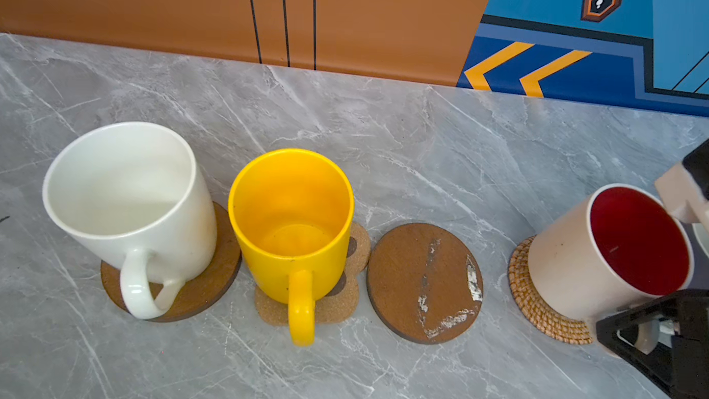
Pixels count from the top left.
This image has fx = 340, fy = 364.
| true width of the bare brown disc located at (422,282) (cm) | 11.0 |
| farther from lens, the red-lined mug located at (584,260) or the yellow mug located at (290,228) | yellow mug |
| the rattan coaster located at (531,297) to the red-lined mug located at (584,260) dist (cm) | 9.0 |
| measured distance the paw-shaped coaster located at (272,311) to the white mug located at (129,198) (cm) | 13.4 |
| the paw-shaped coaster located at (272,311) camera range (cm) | 28.9 |
